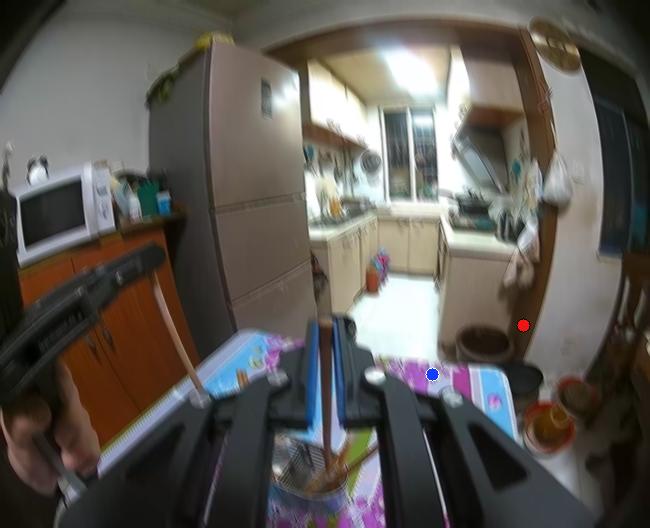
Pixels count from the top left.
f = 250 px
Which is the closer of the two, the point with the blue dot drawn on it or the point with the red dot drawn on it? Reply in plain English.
the point with the blue dot drawn on it
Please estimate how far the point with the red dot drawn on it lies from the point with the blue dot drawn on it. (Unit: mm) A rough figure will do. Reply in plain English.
1116 millimetres or so.
